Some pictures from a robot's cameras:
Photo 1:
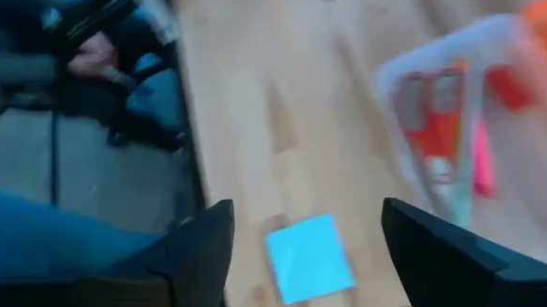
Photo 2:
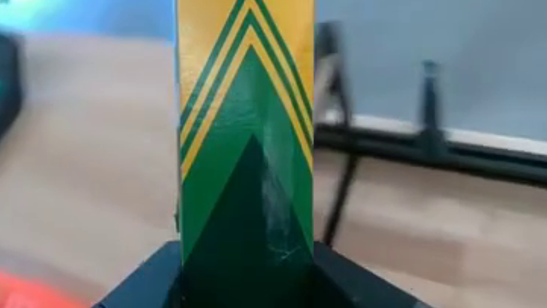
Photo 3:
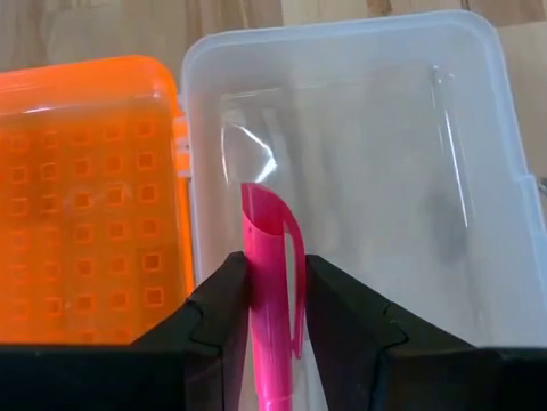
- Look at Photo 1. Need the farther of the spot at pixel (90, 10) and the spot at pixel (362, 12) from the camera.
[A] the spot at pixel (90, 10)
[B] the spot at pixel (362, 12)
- [A] the spot at pixel (90, 10)
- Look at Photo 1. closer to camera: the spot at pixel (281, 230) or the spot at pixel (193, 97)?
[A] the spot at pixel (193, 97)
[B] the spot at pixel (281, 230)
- [B] the spot at pixel (281, 230)
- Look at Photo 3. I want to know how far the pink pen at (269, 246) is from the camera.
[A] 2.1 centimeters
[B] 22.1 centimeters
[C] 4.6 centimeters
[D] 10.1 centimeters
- [D] 10.1 centimeters
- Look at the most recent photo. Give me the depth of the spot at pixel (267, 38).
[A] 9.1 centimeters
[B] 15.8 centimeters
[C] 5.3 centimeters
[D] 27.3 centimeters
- [B] 15.8 centimeters
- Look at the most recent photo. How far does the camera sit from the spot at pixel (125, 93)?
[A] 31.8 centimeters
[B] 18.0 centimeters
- [B] 18.0 centimeters
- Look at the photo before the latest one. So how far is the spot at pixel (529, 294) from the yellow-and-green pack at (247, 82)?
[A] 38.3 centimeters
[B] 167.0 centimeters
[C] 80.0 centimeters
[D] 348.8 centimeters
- [A] 38.3 centimeters
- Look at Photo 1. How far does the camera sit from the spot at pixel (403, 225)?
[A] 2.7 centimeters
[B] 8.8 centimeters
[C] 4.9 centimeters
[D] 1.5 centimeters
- [B] 8.8 centimeters
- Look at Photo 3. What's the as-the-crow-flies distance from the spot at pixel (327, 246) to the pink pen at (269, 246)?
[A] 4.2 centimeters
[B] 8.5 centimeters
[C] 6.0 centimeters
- [B] 8.5 centimeters
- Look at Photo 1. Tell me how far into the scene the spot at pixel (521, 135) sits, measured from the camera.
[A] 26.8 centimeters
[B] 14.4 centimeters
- [A] 26.8 centimeters
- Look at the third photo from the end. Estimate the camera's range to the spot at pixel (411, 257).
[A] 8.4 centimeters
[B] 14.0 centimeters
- [A] 8.4 centimeters
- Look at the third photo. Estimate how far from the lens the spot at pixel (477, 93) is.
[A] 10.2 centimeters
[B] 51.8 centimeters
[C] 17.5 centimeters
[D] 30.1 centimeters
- [C] 17.5 centimeters
